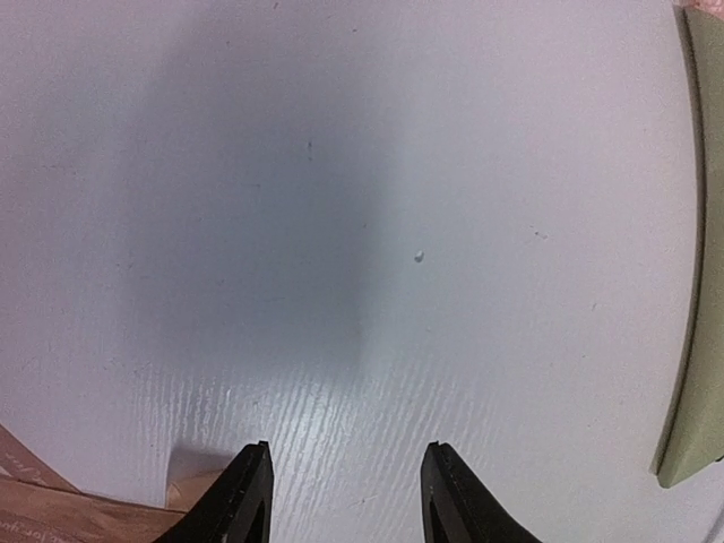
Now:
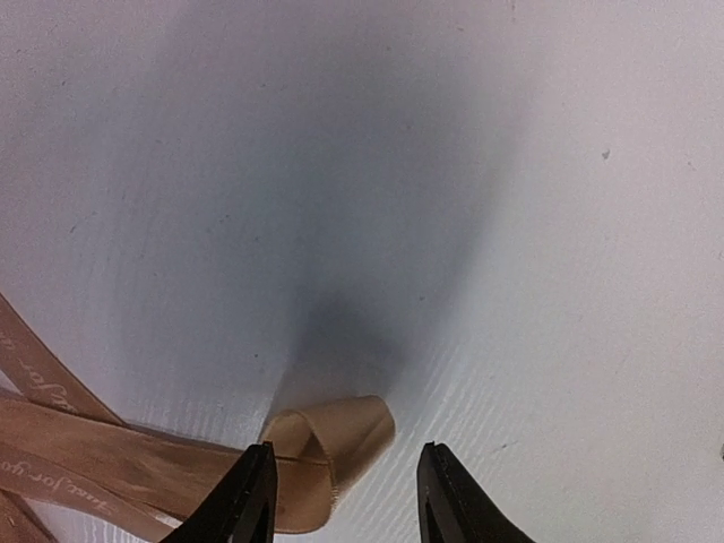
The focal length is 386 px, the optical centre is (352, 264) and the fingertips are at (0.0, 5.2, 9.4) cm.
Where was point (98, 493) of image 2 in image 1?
[71, 541]
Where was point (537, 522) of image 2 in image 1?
out of view
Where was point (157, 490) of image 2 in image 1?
[107, 537]
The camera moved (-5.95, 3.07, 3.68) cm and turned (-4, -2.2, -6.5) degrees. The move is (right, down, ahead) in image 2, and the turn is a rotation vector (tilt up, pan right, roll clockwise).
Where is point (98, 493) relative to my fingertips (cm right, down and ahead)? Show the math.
Same point in image 1: (71, 541)
Lens distortion: too large to triangulate
Estimated depth ≈ 10.7 cm
Right of the camera ≈ -9.7 cm
Down from the camera ≈ 8.8 cm
From the fingertips = (right, down, depth) - fingertips = (-9.7, 8.8, 10.7) - (0.0, 5.2, 9.4) = (-9.7, 3.6, 1.3) cm
Between the fingers? no
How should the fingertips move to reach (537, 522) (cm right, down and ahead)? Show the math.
Same point in image 1: out of view, so can't triangulate
Estimated depth ≈ 14.6 cm
Right of the camera ≈ 9.2 cm
Down from the camera ≈ 12.7 cm
From the fingertips = (right, down, depth) - fingertips = (9.2, 12.7, 14.6) - (0.0, 5.2, 9.4) = (9.2, 7.5, 5.2) cm
Between the fingers? no
